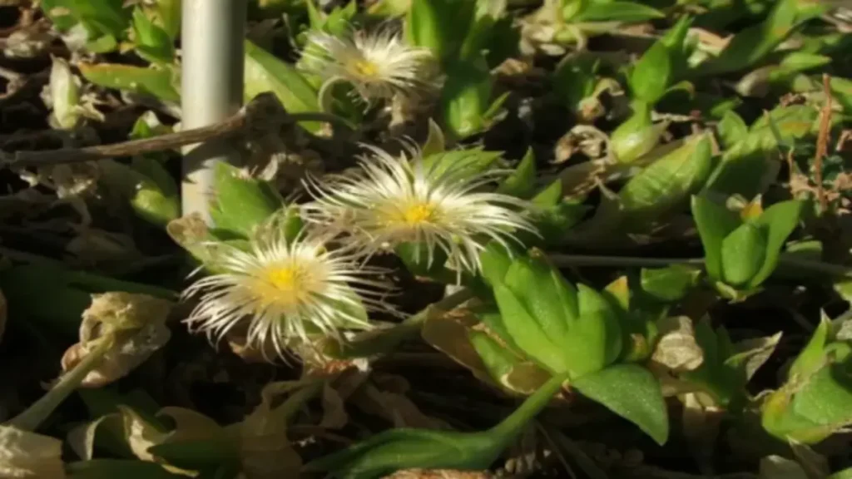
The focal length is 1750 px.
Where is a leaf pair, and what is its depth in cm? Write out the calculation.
Location: (552, 315)
Opposite edges: (482, 263), (611, 362)
Size in the image = √((611 - 482)² + (362 - 263)²) = 163 px
Actual size ≈ 2.2 cm
Distance from the camera = focal length · actual size / size in the image = 1750 · 2.2 / 163 = 23.6 cm
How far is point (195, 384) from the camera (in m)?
0.256
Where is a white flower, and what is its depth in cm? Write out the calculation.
Location: (418, 208)
Opposite edges: (312, 195), (533, 227)
Size in the image = √((533 - 312)² + (227 - 195)²) = 223 px
Actual size ≈ 3.3 cm
Distance from the camera = focal length · actual size / size in the image = 1750 · 3.3 / 223 = 25.9 cm
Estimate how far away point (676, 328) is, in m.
0.247
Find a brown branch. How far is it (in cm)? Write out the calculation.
Location: (822, 141)
Opposite edges: (820, 211), (827, 75)
Size in the image = √((827 - 820)² + (211 - 75)²) = 136 px
Actual size ≈ 2.1 cm
Distance from the camera = focal length · actual size / size in the image = 1750 · 2.1 / 136 = 27.0 cm
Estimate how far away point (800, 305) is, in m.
0.283
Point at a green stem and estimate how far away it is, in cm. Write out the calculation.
Location: (398, 331)
Opposite edges: (338, 356), (472, 293)
Size in the image = √((472 - 338)² + (356 - 293)²) = 148 px
Actual size ≈ 2.1 cm
Distance from the camera = focal length · actual size / size in the image = 1750 · 2.1 / 148 = 24.8 cm
